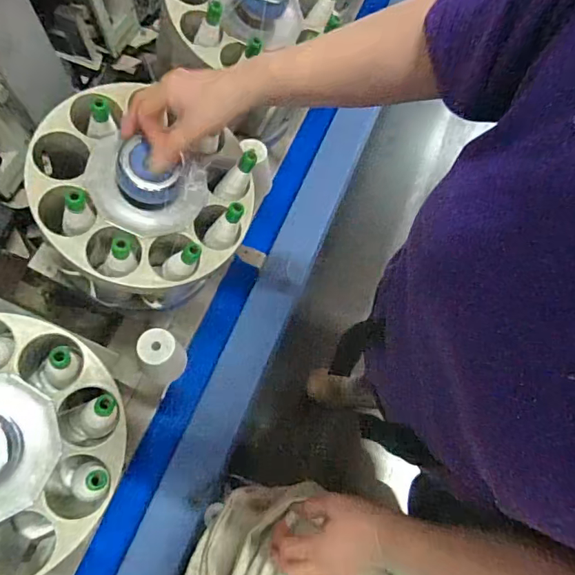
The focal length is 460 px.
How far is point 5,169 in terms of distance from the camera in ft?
2.258

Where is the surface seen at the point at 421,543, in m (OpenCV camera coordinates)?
(0.119, 0.228, 0.410)

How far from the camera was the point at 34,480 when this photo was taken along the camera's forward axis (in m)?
0.422

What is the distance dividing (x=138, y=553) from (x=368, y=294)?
101.1 centimetres

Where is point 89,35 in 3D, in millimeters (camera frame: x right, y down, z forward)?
(-333, -424, 774)

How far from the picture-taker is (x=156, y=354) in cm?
57.2

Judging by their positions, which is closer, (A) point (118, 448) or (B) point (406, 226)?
(A) point (118, 448)

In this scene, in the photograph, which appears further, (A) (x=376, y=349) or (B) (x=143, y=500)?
(B) (x=143, y=500)

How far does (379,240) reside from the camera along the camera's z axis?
1.558 metres

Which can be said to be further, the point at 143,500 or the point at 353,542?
the point at 143,500

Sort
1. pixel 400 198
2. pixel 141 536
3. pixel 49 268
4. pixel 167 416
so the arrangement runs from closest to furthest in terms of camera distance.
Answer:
pixel 49 268, pixel 141 536, pixel 167 416, pixel 400 198

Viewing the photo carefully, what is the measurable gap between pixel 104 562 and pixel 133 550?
63mm

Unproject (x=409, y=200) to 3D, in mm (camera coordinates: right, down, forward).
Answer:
(407, -288, 1532)

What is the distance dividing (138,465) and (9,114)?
0.704 metres

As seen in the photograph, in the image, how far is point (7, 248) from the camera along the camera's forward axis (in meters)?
0.748

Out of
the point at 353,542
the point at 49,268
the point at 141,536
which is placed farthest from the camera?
the point at 141,536

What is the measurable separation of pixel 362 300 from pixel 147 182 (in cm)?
115.0

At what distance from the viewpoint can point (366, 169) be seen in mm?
1471

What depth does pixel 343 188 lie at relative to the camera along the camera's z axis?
148.2 centimetres

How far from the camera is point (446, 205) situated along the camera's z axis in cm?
47.7

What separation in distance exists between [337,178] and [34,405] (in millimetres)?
1192

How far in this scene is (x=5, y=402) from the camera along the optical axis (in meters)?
0.434

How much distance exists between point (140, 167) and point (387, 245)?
3.883 feet
